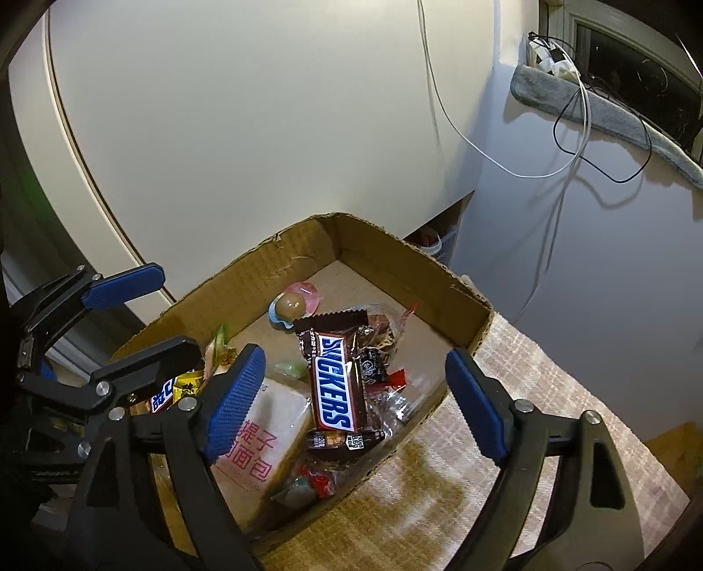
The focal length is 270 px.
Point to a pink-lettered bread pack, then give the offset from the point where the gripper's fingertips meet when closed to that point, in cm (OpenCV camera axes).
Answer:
(259, 444), offset (-5.3, 5.6, -0.5)

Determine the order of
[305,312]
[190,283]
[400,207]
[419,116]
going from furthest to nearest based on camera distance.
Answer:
[400,207] → [419,116] → [190,283] → [305,312]

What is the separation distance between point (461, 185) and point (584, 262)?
0.326m

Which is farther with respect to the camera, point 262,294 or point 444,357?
point 262,294

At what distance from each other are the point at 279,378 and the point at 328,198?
0.734ft

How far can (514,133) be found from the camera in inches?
16.47

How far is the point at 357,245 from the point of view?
0.799ft

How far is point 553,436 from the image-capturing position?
0.172ft

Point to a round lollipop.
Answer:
(291, 305)

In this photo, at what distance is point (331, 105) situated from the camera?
23.9cm

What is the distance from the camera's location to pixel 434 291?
7.68 inches

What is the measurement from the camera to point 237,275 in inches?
8.14

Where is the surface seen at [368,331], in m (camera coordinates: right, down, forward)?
(0.010, 0.033, 0.165)

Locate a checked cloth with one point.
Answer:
(447, 468)

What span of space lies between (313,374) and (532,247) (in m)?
0.602

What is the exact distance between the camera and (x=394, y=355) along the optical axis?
0.661 feet

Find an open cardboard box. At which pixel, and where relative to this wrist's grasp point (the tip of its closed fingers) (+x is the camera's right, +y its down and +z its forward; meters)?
(395, 250), offset (0.032, -0.058, 0.079)

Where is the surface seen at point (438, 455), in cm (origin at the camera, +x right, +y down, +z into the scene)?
(5.9, 12.3, 15.1)

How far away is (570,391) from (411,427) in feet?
0.532

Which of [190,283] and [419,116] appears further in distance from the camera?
[419,116]

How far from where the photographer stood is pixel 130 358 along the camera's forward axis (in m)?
0.078
